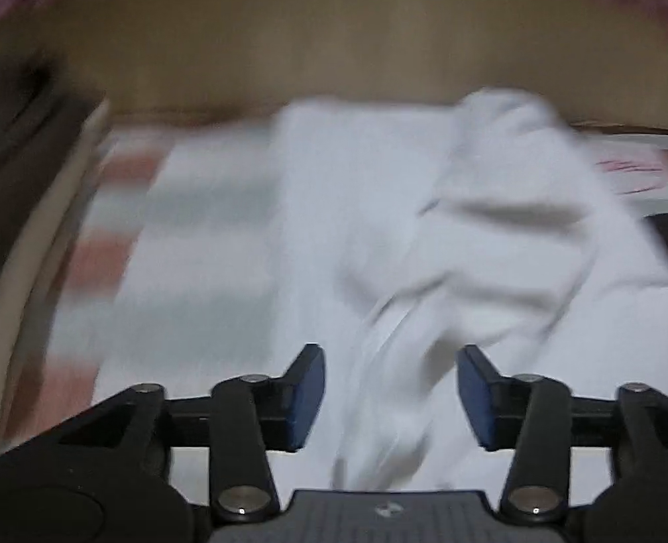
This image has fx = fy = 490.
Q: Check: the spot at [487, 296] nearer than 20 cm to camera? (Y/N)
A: N.
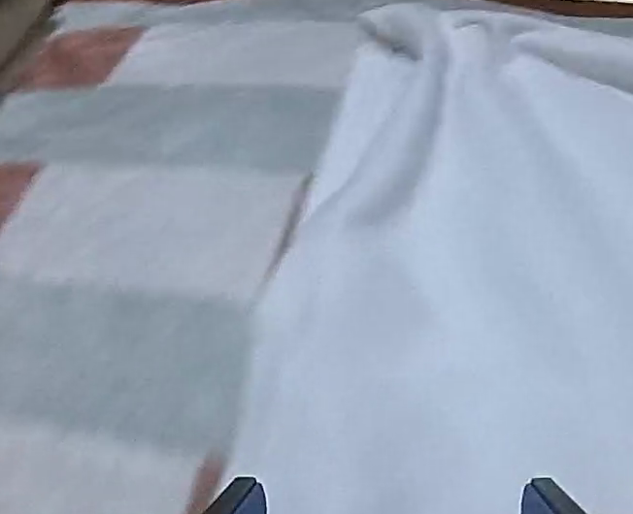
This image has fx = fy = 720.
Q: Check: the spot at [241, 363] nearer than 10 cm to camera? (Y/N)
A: N.
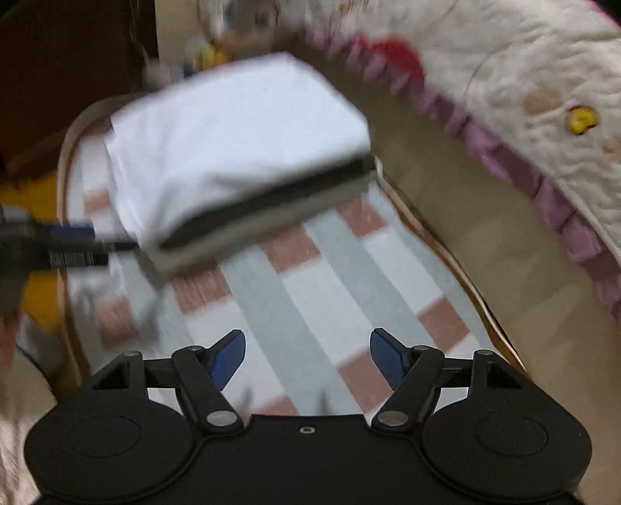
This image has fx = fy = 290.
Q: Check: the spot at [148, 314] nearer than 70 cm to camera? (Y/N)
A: Y.
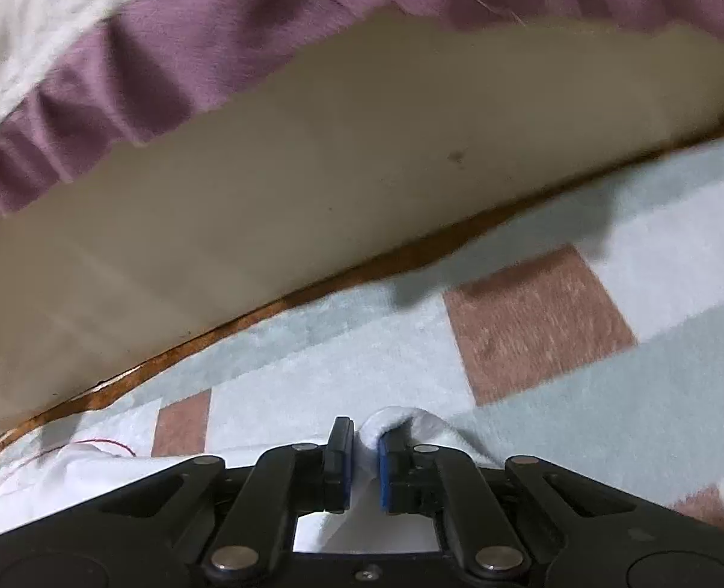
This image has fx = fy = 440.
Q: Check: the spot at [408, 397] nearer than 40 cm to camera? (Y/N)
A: Y.
